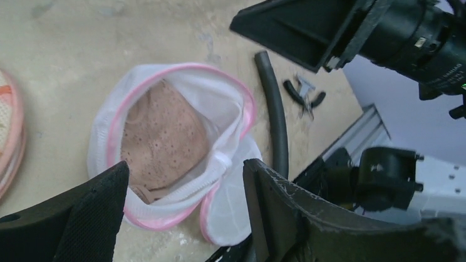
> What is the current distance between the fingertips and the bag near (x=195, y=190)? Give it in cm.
The fingertips are 11.8 cm from the bag near (x=195, y=190).
